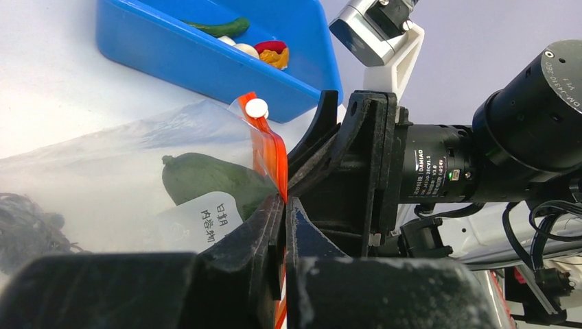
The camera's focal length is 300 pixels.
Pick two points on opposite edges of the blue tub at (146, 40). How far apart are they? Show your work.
Physical size ≈ 36.2 cm
Edges: (114, 61), (335, 61)
Size in the image = 335 − 114 = 221 px
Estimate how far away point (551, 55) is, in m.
0.14
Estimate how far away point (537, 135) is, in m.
0.15
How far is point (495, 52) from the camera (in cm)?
61.2
